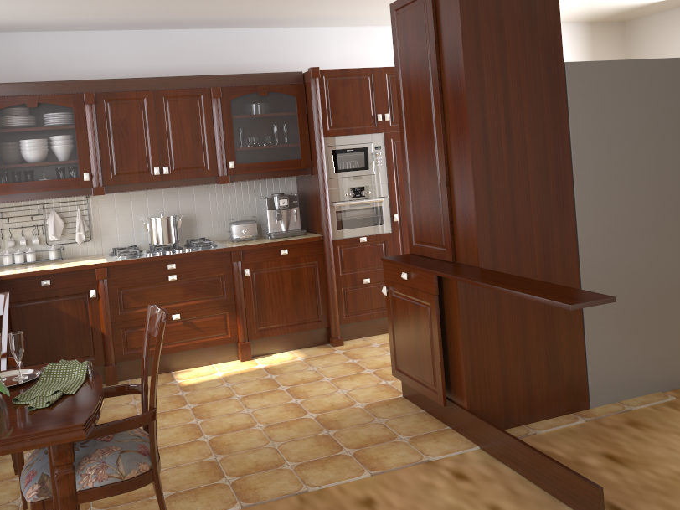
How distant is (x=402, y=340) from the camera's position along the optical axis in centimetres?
402

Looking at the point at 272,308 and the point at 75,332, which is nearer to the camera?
the point at 75,332

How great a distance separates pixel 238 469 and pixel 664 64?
295 centimetres

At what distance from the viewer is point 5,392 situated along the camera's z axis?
6.83 feet

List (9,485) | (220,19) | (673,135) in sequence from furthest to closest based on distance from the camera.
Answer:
(220,19)
(673,135)
(9,485)

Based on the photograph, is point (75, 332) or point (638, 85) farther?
point (75, 332)

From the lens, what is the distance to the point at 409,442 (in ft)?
11.8

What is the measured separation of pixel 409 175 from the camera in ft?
13.4

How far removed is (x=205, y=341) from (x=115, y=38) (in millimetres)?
2307

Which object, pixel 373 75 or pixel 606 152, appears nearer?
pixel 606 152

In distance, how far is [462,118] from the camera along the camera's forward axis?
3468 mm

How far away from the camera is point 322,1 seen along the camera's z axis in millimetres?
4911

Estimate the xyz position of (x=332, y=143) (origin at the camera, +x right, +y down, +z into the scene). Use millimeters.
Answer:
(-53, -823, 5426)

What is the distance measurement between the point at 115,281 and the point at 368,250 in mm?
1819

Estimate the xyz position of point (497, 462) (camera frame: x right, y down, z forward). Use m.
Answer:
(0.69, 0.90, 3.31)

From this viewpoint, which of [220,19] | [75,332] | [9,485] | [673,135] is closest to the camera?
[9,485]

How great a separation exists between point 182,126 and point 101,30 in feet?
3.26

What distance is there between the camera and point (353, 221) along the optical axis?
5.54 meters

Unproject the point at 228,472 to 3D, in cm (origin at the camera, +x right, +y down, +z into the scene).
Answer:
(-50, 97, 346)

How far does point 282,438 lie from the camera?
3805mm

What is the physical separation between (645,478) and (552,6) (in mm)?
2173

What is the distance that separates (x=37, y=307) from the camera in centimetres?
485

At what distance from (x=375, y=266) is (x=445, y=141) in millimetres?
2108
